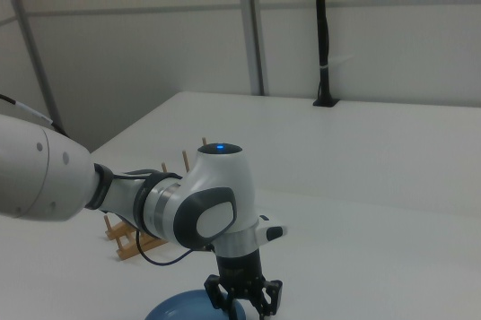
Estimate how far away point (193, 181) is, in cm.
78.4
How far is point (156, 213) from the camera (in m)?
0.784
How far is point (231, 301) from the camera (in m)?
0.956
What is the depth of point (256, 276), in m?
0.915
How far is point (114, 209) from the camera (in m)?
0.815
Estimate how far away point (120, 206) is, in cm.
82.0
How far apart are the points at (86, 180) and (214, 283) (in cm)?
39.7
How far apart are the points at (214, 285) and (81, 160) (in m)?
0.417
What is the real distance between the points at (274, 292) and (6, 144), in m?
0.508
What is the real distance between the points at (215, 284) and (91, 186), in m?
0.382
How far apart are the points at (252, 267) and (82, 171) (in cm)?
37.1
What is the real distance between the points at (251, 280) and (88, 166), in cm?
37.8
